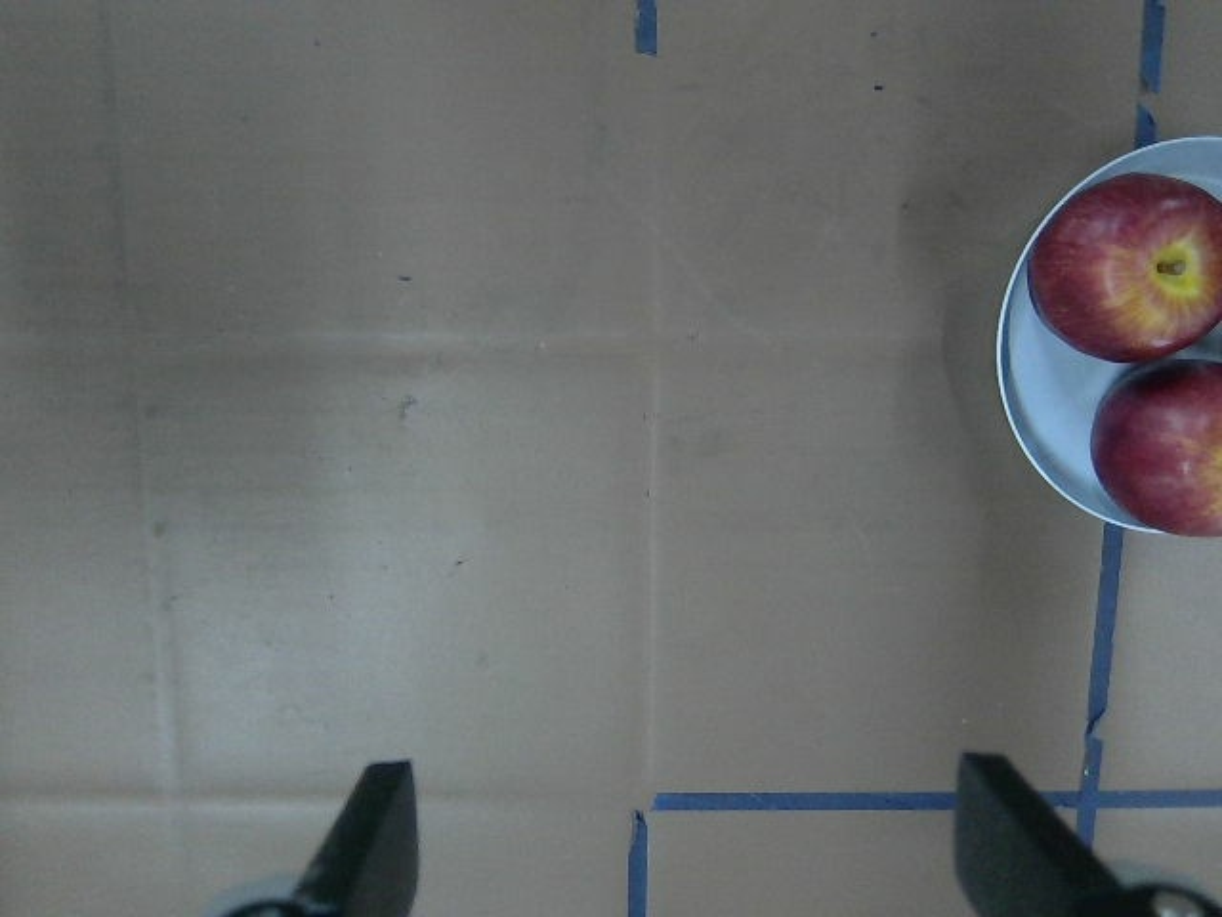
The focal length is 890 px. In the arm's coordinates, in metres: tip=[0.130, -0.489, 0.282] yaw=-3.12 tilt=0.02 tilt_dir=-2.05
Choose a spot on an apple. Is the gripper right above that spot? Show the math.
Apple: at (1127, 262)
Where the gripper would land: (637, 529)
Gap right in the picture ≈ 0.199 m
Gap up in the picture ≈ 0.117 m
Picture right, in the arm's axes = (cos(yaw), sin(yaw)) = (cos(-3.12), sin(-3.12)) = (-1.000, -0.022)
Picture up, in the arm's axes = (-sin(yaw), cos(yaw)) = (0.022, -1.000)
Move = gap right × picture right + gap up × picture up = 0.199 × (-1.000, -0.022) + 0.117 × (0.022, -1.000) = (-0.196, -0.121) m
Target = tip + move = (0.130, -0.489) + (-0.196, -0.121) = (-0.066, -0.610) m
Length of the move = √((-0.196)² + (-0.121)²) = 0.230 m
Lined up (within 0.02 m)? 0.230 ≥ 0.02, so no
